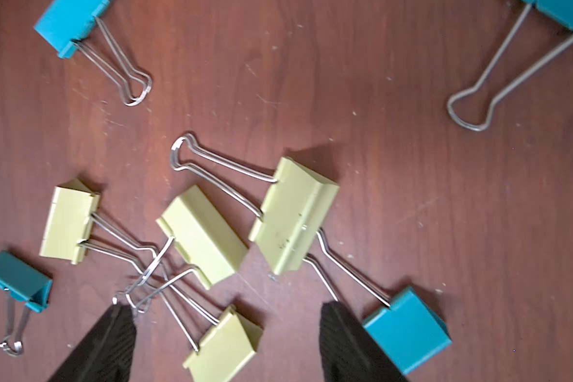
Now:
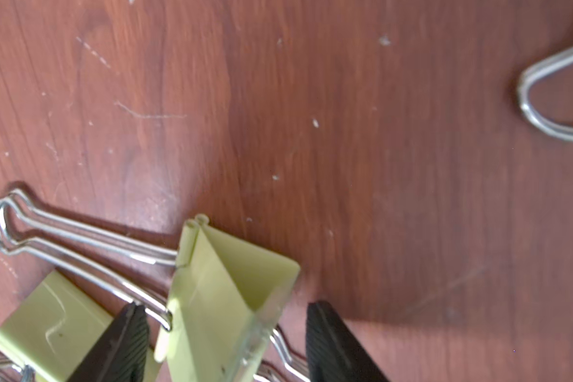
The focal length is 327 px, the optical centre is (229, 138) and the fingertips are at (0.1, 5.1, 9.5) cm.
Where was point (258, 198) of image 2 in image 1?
[321, 149]
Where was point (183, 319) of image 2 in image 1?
[269, 215]
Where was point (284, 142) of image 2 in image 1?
[338, 121]
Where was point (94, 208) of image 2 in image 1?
[230, 149]
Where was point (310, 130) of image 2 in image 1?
[351, 116]
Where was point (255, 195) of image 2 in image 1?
[319, 147]
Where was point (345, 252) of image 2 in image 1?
[364, 184]
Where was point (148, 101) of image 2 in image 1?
[272, 95]
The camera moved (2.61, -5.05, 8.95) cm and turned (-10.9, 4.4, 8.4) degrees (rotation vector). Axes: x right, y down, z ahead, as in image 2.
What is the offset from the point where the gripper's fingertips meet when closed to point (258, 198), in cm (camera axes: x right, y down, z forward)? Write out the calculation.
Match in image 1: (321, 149)
Lens distortion: small
Corrected for the turn = (321, 149) rotated by (10.9, -4.4, -8.4) degrees = (292, 75)
Parallax in y = 75 - 198 = -123 px
Pixels from centre = 75 - 138 = -63 px
Depth = (focal length · move down - pixels from centre · move ahead) / parallax = (327 · (-5.05) - (-63) · 8.95) / (-123) = (-1651.35 - (-563.85)) / (-123) = -1087.5 / (-123) = 8.8 cm
Right of the camera = (x - centre x) · depth / focal length = (258 - 229) · 8.8 / 327 = 0.8 cm
Down from the camera = (y - centre y) · depth / focal length = (198 - 138) · 8.8 / 327 = 1.6 cm
Offset = (right, down, depth) - fingertips = (0.8, 1.6, 8.8) - (0.1, 5.1, 9.5) = (0.7, -3.5, -0.7) cm
If I closed now, would that point be between the fingertips? no
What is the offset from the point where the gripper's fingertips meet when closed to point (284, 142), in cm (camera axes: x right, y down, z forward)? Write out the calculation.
Match in image 1: (338, 121)
Lens distortion: small
Corrected for the turn = (338, 121) rotated by (10.9, -4.4, -8.4) degrees = (306, 44)
Parallax in y = 44 - 142 = -98 px
Pixels from centre = 44 - 138 = -94 px
Depth = (focal length · move down - pixels from centre · move ahead) / parallax = (327 · (-5.05) - (-94) · 8.95) / (-98) = (-1651.35 - (-841.3)) / (-98) = -810.05 / (-98) = 8.3 cm
Right of the camera = (x - centre x) · depth / focal length = (284 - 229) · 8.3 / 327 = 1.4 cm
Down from the camera = (y - centre y) · depth / focal length = (142 - 138) · 8.3 / 327 = 0.1 cm
Offset = (right, down, depth) - fingertips = (1.4, 0.1, 8.3) - (0.1, 5.1, 9.5) = (1.3, -5.0, -1.2) cm
If I closed now, would that point be between the fingertips? no
